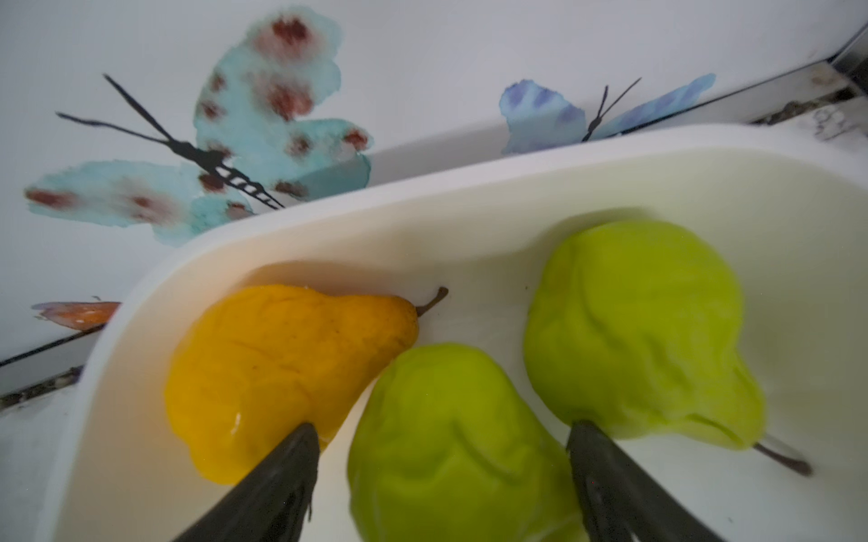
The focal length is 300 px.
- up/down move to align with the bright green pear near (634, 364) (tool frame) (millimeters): 28 up
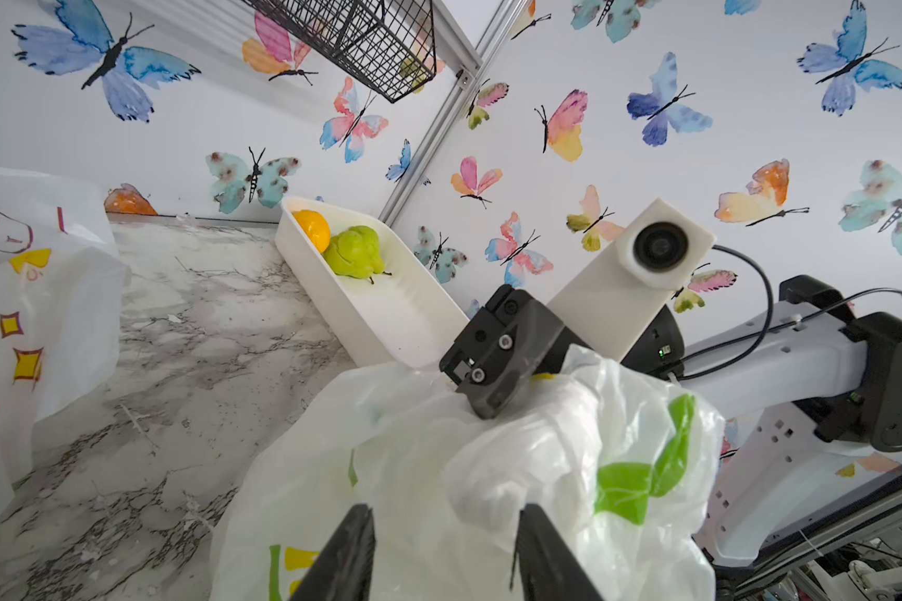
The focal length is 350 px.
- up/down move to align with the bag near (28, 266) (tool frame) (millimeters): 18 up
